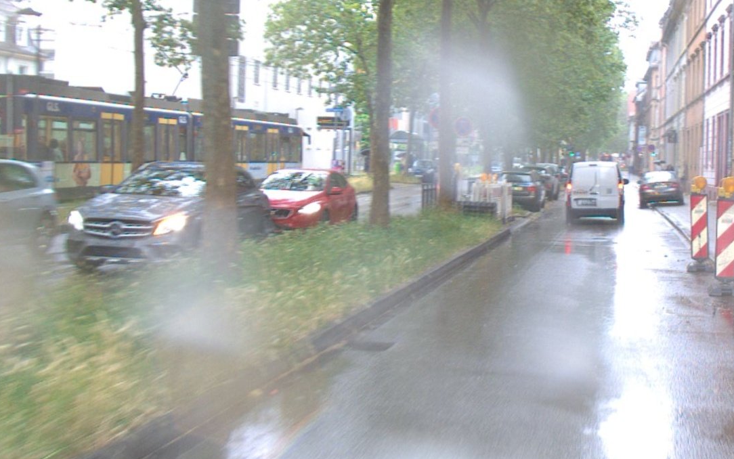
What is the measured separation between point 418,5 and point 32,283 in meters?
30.0

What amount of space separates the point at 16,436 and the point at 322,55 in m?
48.9

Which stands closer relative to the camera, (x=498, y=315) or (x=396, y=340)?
(x=396, y=340)

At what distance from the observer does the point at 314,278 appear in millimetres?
11782

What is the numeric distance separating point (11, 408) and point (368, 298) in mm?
6723

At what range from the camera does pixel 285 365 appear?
28.2ft

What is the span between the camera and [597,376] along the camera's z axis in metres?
8.38

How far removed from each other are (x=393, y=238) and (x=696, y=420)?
5.28 m

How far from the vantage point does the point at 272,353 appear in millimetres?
8002

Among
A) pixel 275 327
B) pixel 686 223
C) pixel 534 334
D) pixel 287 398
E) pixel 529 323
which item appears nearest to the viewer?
pixel 287 398

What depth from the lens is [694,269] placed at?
1796 cm

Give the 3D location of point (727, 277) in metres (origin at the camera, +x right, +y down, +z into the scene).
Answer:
(4.88, 0.63, 14.49)

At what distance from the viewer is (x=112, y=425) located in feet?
19.3

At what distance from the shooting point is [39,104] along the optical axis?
84.8 feet

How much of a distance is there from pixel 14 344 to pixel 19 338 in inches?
5.1

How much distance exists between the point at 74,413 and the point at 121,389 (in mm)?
263

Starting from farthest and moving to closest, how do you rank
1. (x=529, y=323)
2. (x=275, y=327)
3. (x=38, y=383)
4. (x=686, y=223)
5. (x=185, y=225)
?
(x=686, y=223), (x=185, y=225), (x=529, y=323), (x=275, y=327), (x=38, y=383)

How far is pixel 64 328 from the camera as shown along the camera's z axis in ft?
24.5

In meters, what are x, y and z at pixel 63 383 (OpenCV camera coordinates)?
(-1.71, 0.82, 6.48)

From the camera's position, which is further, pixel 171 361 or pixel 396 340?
pixel 396 340

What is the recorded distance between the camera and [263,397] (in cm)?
775

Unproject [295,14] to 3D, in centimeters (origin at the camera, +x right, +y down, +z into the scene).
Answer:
(-344, -991, 5296)

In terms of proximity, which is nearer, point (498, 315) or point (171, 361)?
point (171, 361)
